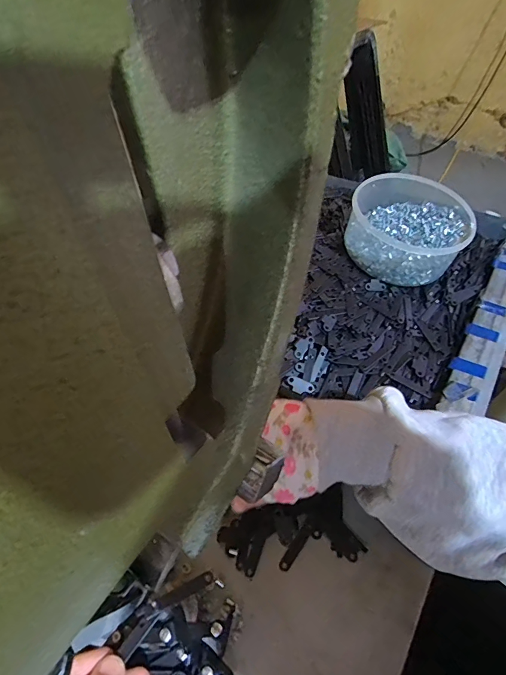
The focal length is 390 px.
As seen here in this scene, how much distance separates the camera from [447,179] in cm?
251.8

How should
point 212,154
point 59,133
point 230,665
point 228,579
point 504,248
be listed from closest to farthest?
point 59,133 → point 212,154 → point 230,665 → point 228,579 → point 504,248

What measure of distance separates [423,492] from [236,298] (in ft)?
0.748

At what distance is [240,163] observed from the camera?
12.4 centimetres

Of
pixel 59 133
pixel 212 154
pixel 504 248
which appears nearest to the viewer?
pixel 59 133

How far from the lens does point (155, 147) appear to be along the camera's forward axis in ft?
0.330

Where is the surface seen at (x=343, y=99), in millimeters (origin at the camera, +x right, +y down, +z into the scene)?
(395, -1040, 1721)

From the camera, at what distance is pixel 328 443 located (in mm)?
275

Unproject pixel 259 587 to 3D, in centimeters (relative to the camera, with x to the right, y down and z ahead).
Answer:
(0.5, 19.5, 30.8)

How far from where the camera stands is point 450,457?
0.267 meters

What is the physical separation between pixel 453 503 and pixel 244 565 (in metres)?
0.168

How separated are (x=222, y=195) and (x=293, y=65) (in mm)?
42

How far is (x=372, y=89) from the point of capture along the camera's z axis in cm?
156.8

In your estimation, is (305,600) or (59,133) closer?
(59,133)

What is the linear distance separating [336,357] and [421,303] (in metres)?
0.146

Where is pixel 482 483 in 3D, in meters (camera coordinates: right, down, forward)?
(0.161, 0.103, 0.278)

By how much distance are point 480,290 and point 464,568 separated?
32.7cm

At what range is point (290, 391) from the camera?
0.404 metres

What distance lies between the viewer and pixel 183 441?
0.129m

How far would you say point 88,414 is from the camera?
0.076 meters

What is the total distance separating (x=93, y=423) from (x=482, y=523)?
29.9cm

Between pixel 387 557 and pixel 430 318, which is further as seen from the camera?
pixel 430 318
